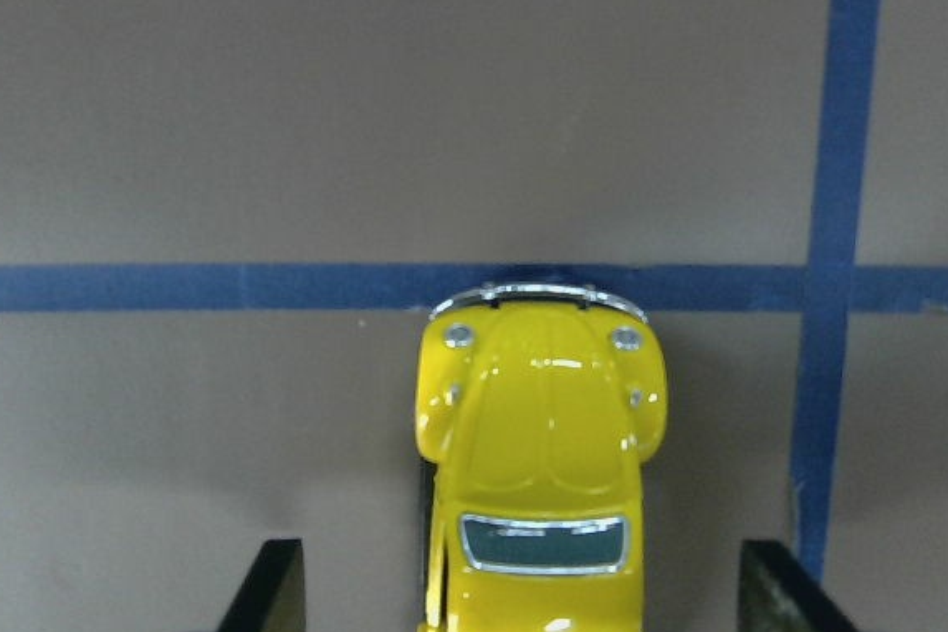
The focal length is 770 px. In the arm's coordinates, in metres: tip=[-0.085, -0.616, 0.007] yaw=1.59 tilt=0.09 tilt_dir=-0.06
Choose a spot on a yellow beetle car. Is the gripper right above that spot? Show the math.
Yellow beetle car: pixel (543, 376)
Where the gripper would land: (517, 562)
Error right in the picture ≈ 0.003 m
Error up in the picture ≈ 0.047 m
Picture right, in the arm's axes = (cos(yaw), sin(yaw)) = (cos(1.59), sin(1.59)) = (-0.019, 1.000)
Picture up, in the arm's axes = (-sin(yaw), cos(yaw)) = (-1.000, -0.019)
Move = error right × picture right + error up × picture up = 0.003 × (-0.019, 1.000) + 0.047 × (-1.000, -0.019) = (-0.047, 0.002) m
New position = tip + move = (-0.085, -0.616) + (-0.047, 0.002) = (-0.132, -0.614) m
Distance to move = √((-0.047)² + 0.002²) = 0.047 m
Lined up (within 0.02 m)? 0.047 ≥ 0.02, so no
